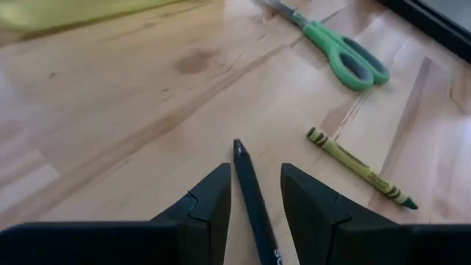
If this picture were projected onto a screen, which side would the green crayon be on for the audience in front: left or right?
Right
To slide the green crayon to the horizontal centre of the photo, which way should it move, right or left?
Left
